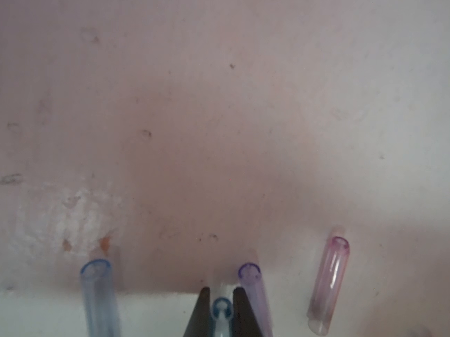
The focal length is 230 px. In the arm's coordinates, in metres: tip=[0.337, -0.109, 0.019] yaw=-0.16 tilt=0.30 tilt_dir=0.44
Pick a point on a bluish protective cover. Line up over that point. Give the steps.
Bluish protective cover: pixel (222, 313)
Going straight down, the gripper lands at: (221, 302)
Offset right in the image ≈ 0.001 m
Offset up in the image ≈ -0.004 m
Image right, in the arm's axes = (cos(yaw), sin(yaw)) = (cos(-0.16), sin(-0.16)) = (0.987, -0.159)
Image up, in the arm's axes = (-sin(yaw), cos(yaw)) = (0.159, 0.987)
Move = offset right * image right + offset up * image up = 0.001 * (0.987, -0.159) + (-0.004) * (0.159, 0.987) = (0.000, -0.004) m
Goal = tip + move = (0.337, -0.109) + (0.000, -0.004) = (0.337, -0.113) m
Length of the move = sqrt(0.000^2 + (-0.004)^2) = 0.004 m
Lined up before moving (within 0.02 m)? 0.004 < 0.02, so yes
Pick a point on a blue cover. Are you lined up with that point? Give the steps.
Blue cover: pixel (100, 319)
Going straight down, the gripper lands at: (221, 302)
Offset right in the image ≈ -0.048 m
Offset up in the image ≈ -0.006 m
Image right, in the arm's axes = (cos(yaw), sin(yaw)) = (cos(-0.16), sin(-0.16)) = (0.987, -0.159)
Image up, in the arm's axes = (-sin(yaw), cos(yaw)) = (0.159, 0.987)
Move = offset right * image right + offset up * image up = -0.048 * (0.987, -0.159) + (-0.006) * (0.159, 0.987) = (-0.048, 0.002) m
Goal = tip + move = (0.337, -0.109) + (-0.048, 0.002) = (0.289, -0.107) m
Length of the move = sqrt((-0.048)^2 + 0.002^2) = 0.048 m
Lined up (within 0.02 m)? 0.048 >= 0.02, so no
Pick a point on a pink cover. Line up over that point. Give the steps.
Pink cover: pixel (330, 285)
Going straight down, the gripper lands at: (221, 302)
Offset right in the image ≈ 0.057 m
Offset up in the image ≈ -0.010 m (as if seen from straight overhead; perspective puts the point's pixel above the landing spot)
Image right, in the arm's axes = (cos(yaw), sin(yaw)) = (cos(-0.16), sin(-0.16)) = (0.987, -0.159)
Image up, in the arm's axes = (-sin(yaw), cos(yaw)) = (0.159, 0.987)
Move = offset right * image right + offset up * image up = 0.057 * (0.987, -0.159) + (-0.010) * (0.159, 0.987) = (0.055, -0.019) m
Goal = tip + move = (0.337, -0.109) + (0.055, -0.019) = (0.392, -0.128) m
Length of the move = sqrt(0.055^2 + (-0.019)^2) = 0.058 m
Lined up before moving (within 0.02 m)? 0.058 >= 0.02, so no
